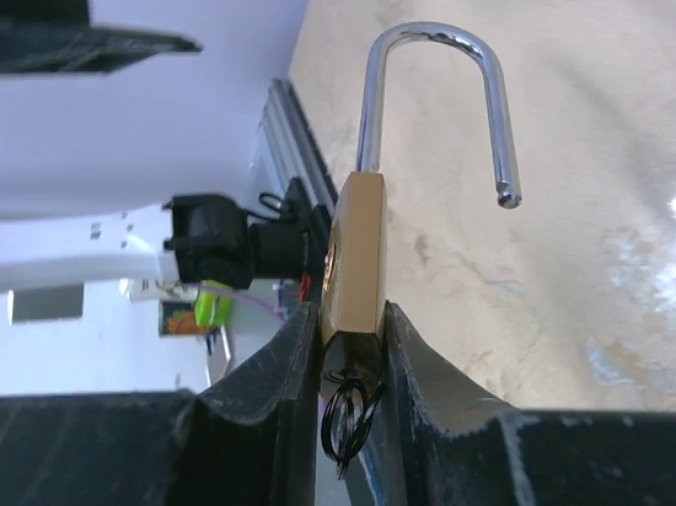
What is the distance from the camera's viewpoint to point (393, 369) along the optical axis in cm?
9.0

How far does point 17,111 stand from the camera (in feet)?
2.10

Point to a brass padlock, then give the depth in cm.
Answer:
(357,246), 11.0 cm

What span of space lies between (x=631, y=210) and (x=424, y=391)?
0.592 feet

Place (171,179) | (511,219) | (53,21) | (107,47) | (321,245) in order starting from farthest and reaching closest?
1. (171,179)
2. (321,245)
3. (511,219)
4. (53,21)
5. (107,47)

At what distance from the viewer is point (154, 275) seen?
0.47 metres

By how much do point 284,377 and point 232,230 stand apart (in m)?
0.40

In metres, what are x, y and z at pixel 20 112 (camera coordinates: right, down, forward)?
(-0.415, -0.184, 0.641)

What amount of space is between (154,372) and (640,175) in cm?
267.3

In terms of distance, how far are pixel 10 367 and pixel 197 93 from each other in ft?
7.68

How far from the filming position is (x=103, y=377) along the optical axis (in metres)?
2.48

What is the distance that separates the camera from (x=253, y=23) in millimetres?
631

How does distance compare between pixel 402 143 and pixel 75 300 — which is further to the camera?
pixel 75 300

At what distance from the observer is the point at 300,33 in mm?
624

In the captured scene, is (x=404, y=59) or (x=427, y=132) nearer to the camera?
(x=427, y=132)

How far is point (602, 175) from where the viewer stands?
224 mm

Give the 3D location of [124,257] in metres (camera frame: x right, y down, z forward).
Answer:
(-0.194, 0.004, 0.447)

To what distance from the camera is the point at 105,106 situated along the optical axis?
664 mm
